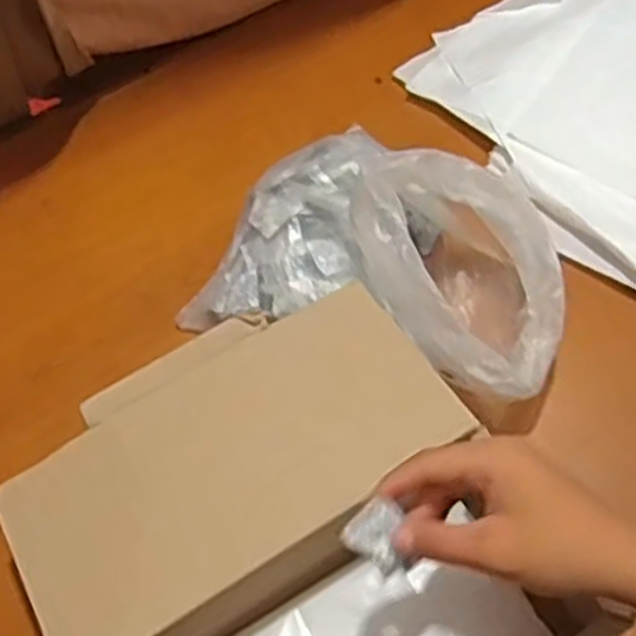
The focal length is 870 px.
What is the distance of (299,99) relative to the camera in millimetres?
794

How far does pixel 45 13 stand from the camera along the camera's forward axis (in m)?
0.67

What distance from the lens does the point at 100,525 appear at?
516 millimetres

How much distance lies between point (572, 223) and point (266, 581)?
0.36m

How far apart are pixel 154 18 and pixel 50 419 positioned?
1.249 ft

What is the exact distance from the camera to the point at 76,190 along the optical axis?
0.76 meters

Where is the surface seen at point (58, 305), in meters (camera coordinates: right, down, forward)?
(-0.205, -0.010, 0.700)

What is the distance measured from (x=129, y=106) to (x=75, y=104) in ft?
0.18

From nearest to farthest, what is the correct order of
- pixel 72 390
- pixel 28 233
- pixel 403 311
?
pixel 403 311
pixel 72 390
pixel 28 233

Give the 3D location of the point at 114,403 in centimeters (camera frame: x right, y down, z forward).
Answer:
(-12.8, 5.4, 55.6)

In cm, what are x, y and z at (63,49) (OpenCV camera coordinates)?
(-21.1, -22.4, 72.8)

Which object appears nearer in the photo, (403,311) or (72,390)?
(403,311)

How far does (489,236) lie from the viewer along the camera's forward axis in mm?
637

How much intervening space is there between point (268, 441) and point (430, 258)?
0.22m

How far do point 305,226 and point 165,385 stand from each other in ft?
0.54

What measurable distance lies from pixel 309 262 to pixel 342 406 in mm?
135

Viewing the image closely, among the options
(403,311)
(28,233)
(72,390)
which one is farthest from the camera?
(28,233)

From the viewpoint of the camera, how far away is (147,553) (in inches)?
20.08

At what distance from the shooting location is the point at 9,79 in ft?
2.47

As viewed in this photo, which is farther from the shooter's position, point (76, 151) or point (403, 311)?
point (76, 151)

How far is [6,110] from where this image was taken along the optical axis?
0.79 meters

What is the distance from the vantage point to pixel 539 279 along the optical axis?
602 mm
